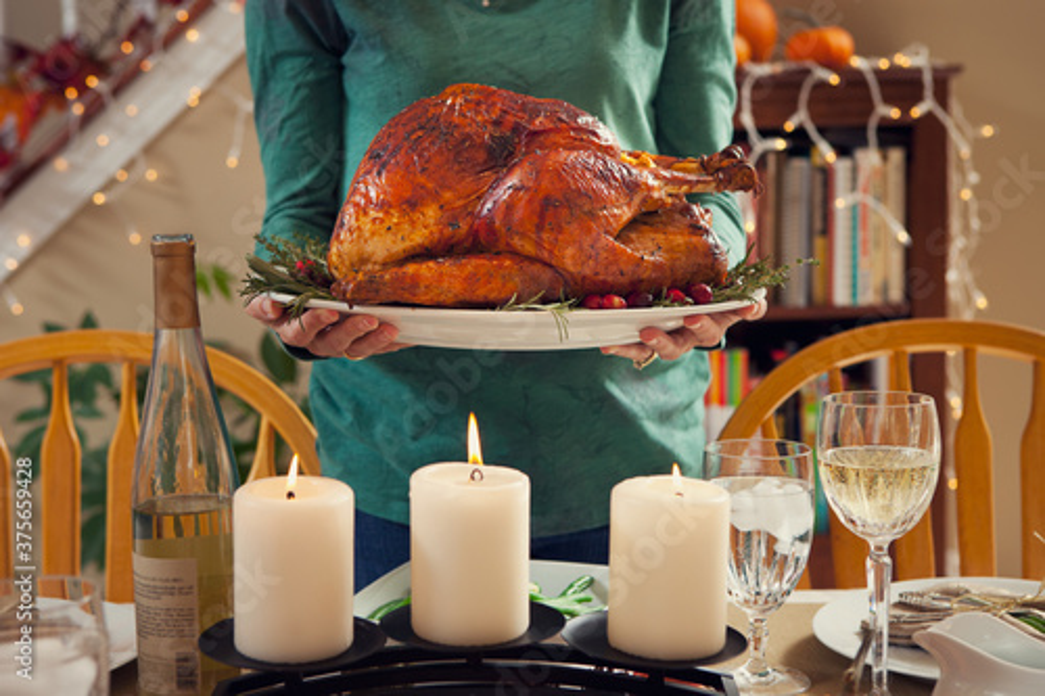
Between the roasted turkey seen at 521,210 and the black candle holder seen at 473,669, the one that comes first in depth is the black candle holder.
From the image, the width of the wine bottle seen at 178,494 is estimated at 0.07 m.
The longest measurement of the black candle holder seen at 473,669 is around 0.36 m.
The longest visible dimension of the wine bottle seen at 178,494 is 0.32 m.
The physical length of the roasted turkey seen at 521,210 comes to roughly 0.35 m.
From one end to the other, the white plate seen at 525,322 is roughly 0.38 m.
